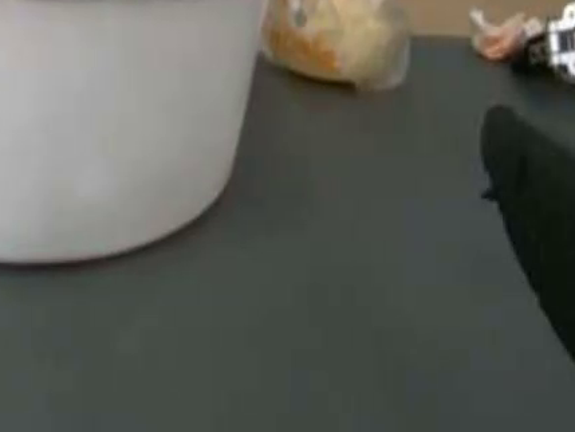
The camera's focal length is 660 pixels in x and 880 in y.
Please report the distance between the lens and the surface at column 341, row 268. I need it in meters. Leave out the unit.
0.273

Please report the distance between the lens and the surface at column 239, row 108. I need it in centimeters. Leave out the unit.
28.1

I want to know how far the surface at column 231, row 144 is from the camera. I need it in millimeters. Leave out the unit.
288

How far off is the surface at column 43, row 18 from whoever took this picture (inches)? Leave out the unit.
7.5

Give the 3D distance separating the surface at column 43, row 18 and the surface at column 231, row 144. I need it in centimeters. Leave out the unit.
11.2

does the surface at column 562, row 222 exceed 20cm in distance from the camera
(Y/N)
N

